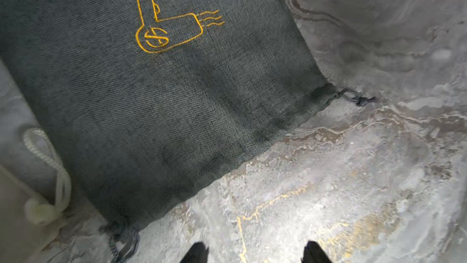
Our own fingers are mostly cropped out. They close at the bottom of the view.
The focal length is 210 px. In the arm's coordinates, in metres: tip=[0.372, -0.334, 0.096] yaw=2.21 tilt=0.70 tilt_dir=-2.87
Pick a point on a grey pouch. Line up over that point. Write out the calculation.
Grey pouch: at (155, 86)
Going straight down, the gripper lands at: (229, 221)
Gap right in the picture ≈ -0.060 m
Gap up in the picture ≈ 0.097 m
Picture right, in the arm's axes = (cos(yaw), sin(yaw)) = (cos(2.21), sin(2.21)) = (-0.597, 0.803)
Picture up, in the arm's axes = (-sin(yaw), cos(yaw)) = (-0.803, -0.597)
Move = gap right × picture right + gap up × picture up = -0.060 × (-0.597, 0.803) + 0.097 × (-0.803, -0.597) = (-0.042, -0.106) m
Target = tip + move = (0.372, -0.334) + (-0.042, -0.106) = (0.330, -0.440) m
Length of the move = √((-0.042)² + (-0.106)²) = 0.114 m
Lined up before the move (within 0.02 m)? 0.114 ≥ 0.02, so no
